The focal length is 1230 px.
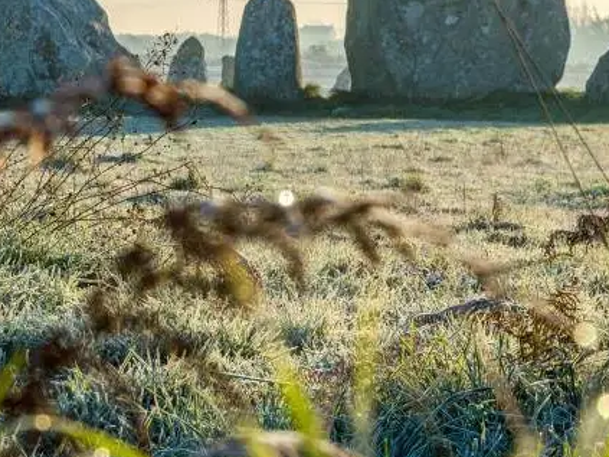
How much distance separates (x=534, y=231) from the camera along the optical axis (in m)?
7.69

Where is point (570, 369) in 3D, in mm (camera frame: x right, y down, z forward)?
(750, 398, 3478)

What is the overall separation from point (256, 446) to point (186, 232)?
0.46 meters

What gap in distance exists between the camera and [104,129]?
19.2ft

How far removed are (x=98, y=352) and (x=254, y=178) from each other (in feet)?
27.0

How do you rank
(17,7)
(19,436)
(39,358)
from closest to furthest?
(39,358), (19,436), (17,7)

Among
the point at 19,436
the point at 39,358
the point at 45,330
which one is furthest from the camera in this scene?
the point at 45,330

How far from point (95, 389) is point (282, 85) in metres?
23.4

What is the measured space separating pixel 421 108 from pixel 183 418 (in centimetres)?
2291

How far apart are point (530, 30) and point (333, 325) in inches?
932

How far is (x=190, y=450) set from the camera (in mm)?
3029

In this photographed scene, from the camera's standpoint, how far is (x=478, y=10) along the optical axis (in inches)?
1039

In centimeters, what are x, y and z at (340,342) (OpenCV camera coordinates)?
(12, 39, 419)

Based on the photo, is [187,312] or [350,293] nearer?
[187,312]

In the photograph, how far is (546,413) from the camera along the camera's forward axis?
3339 millimetres

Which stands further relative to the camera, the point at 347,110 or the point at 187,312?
the point at 347,110

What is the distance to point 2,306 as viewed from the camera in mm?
4342

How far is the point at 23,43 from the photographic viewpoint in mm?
22232

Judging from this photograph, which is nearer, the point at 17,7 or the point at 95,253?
the point at 95,253

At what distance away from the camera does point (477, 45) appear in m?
26.6

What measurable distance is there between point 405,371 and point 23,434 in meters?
1.14

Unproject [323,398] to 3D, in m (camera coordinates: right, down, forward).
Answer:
(0.05, 0.46, 3.34)

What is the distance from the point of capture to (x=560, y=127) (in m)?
20.5
